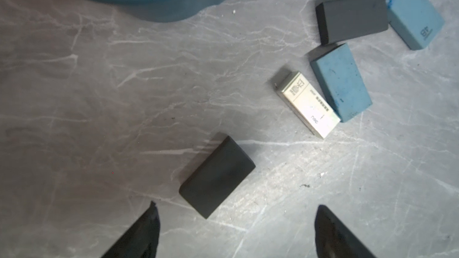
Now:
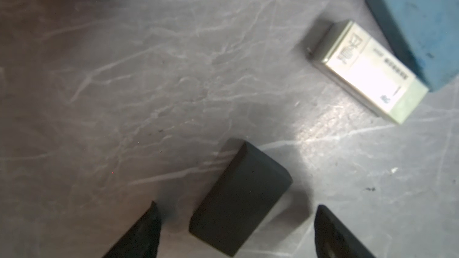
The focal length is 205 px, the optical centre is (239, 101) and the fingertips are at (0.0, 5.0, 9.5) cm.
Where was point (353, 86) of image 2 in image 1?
[298, 110]
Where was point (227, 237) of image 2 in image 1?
[205, 204]
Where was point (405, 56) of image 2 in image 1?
[329, 98]
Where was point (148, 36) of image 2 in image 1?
[179, 56]
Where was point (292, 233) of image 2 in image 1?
[250, 211]
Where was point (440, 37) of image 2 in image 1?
[347, 91]
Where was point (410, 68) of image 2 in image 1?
[330, 105]
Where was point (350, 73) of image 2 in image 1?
[296, 101]
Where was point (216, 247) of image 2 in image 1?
[196, 209]
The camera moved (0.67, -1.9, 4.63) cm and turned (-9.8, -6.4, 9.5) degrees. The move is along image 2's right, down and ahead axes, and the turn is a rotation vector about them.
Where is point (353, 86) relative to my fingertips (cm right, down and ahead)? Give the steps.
In image 1: (298, 110)
Lens distortion: small
Corrected for the turn = (298, 110) rotated by (9.8, 6.4, -9.5) degrees = (322, 62)
Parallax in x = 322 - 353 = -31 px
Pixels from centre = 322 - 239 = 83 px
Depth = (focal length · move right - pixels from centre · move ahead) / parallax = (205 · 0.67 - 83 · 4.63) / (-31) = (137.35 - 384.29) / (-31) = -246.94 / (-31) = 8.0 cm
Right of the camera = (x - centre x) · depth / focal length = (353 - 239) · 8.0 / 205 = 4.4 cm
Down from the camera = (y - centre y) · depth / focal length = (86 - 101) · 8.0 / 205 = -0.6 cm
Offset = (right, down, depth) - fingertips = (4.4, -0.6, 8.0) - (0.0, 5.0, 9.5) = (4.4, -5.6, -1.5) cm
Between the fingers? no
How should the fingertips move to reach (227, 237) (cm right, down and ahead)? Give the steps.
In image 1: (205, 204)
Lens distortion: small
Corrected for the turn = (205, 204) rotated by (9.8, 6.4, -9.5) degrees = (243, 165)
Parallax in y = 165 - 237 = -72 px
Pixels from centre = 165 - 101 = 64 px
Depth = (focal length · move down - pixels from centre · move ahead) / parallax = (205 · (-1.9) - 64 · 4.63) / (-72) = (-389.5 - 296.32) / (-72) = -685.82 / (-72) = 9.5 cm
Right of the camera ≈ -0.5 cm
Down from the camera ≈ 5.9 cm
Offset = (right, down, depth) - fingertips = (-0.5, 5.9, 9.5) - (0.0, 5.0, 9.5) = (-0.5, 0.9, 0.0) cm
Between the fingers? yes
